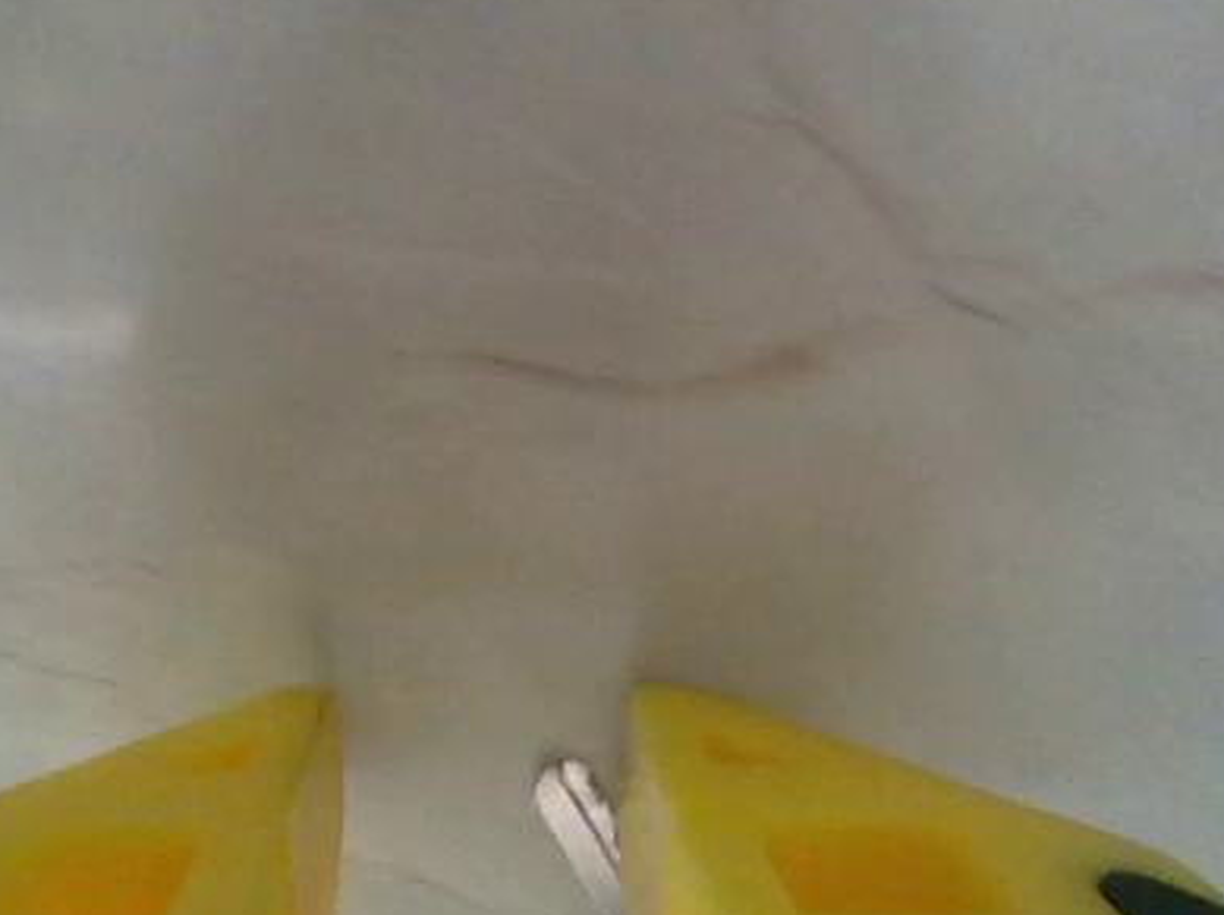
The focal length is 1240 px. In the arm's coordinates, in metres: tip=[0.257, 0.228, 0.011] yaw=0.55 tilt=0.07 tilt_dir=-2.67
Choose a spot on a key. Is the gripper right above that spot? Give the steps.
Key: pixel (571, 819)
Spot straight below the gripper: (475, 733)
Offset right in the image: about 0.007 m
Offset up in the image: about -0.009 m
Image right, in the arm's axes = (cos(yaw), sin(yaw)) = (cos(0.55), sin(0.55)) = (0.853, 0.523)
Image up, in the arm's axes = (-sin(yaw), cos(yaw)) = (-0.523, 0.853)
Move = offset right * image right + offset up * image up = 0.007 * (0.853, 0.523) + (-0.009) * (-0.523, 0.853) = (0.011, -0.004) m
New position = tip + move = (0.257, 0.228) + (0.011, -0.004) = (0.268, 0.224) m
Length of the move = sqrt(0.011^2 + (-0.004)^2) = 0.012 m
Lined up (within 0.02 m)? 0.012 < 0.02, so yes
